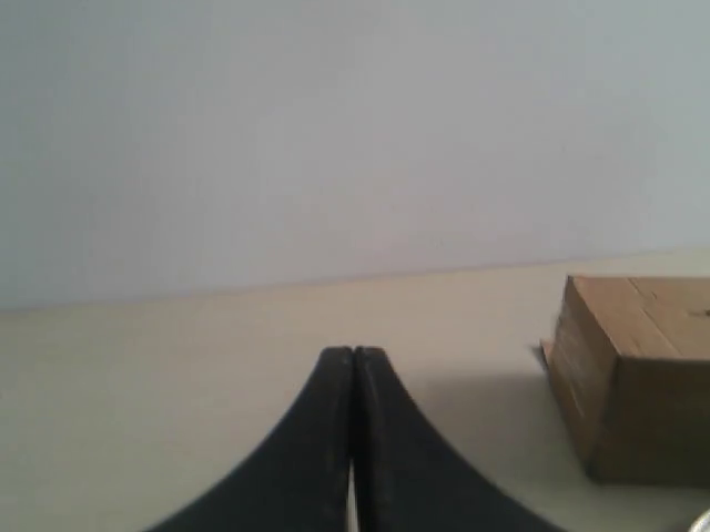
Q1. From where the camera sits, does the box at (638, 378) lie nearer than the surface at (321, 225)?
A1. Yep.

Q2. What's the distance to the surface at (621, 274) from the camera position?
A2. 0.721 meters.

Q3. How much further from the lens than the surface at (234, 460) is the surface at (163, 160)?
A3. 0.221 meters.

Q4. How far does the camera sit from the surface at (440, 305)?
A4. 0.656 meters.

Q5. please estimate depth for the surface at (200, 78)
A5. 0.616 meters.

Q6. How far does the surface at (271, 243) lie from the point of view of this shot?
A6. 0.700 meters.

